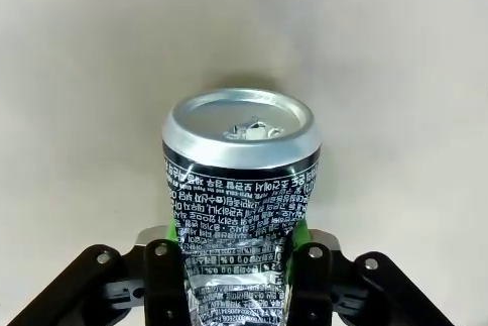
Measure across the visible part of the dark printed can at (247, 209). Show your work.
Physical span ≈ 4.1 cm
Endpoints: (175, 217), (305, 204)
Apparent span = √((305 - 175)² + (217 - 204)²) = 131 px
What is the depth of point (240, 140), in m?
0.10
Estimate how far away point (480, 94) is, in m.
0.14
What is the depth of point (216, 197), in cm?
10.4
